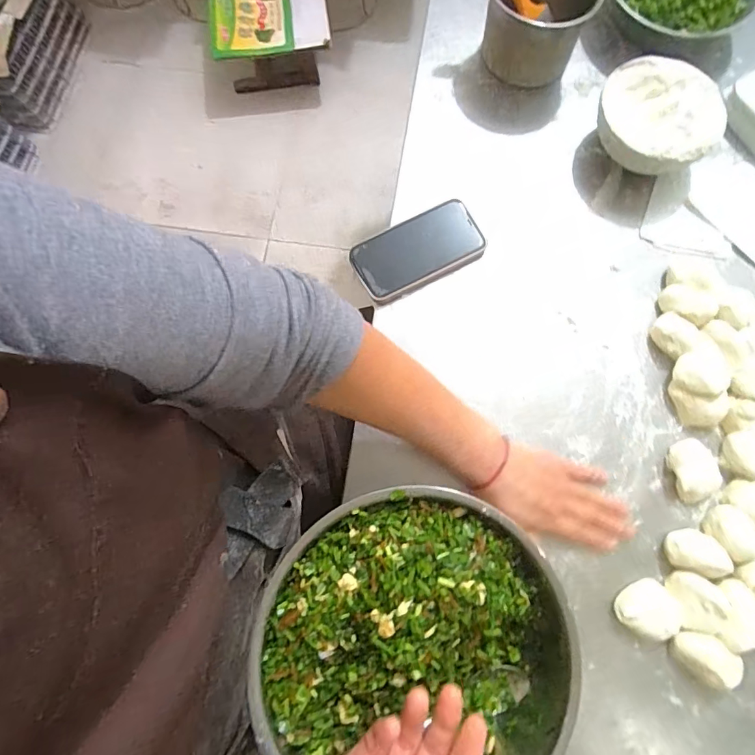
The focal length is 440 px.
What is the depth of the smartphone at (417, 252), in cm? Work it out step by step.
Opposite edges: (360, 281), (476, 223)
Physical size across the view ≈ 15.0 cm
Apparent size = sqrt((476 - 360)^2 + (281 - 223)^2) = 130 px
Depth = focal length * physical size / apparent size = 440 * 15.0 / 130 = 50.8 cm
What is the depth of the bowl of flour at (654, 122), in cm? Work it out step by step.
Opposite edges: (596, 116), (727, 115)
Physical size across the view ≈ 15.7 cm
Apparent size = sqrt((727 - 596)^2 + (116 - 115)^2) = 131 px
Depth = focal length * physical size / apparent size = 440 * 15.7 / 131 = 52.7 cm
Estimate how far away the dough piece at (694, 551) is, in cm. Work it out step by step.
Opposite edges: (662, 543), (734, 565)
Physical size across the view ≈ 7.4 cm
Apparent size = sqrt((734 - 662)^2 + (565 - 543)^2) = 75 px
Depth = focal length * physical size / apparent size = 440 * 7.4 / 75 = 43.4 cm
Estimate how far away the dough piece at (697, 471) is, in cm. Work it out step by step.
Opposite edges: (681, 439), (705, 502)
Physical size across the view ≈ 6.8 cm
Apparent size = sqrt((705 - 681)^2 + (502 - 439)^2) = 67 px
Depth = focal length * physical size / apparent size = 440 * 6.8 / 67 = 44.7 cm
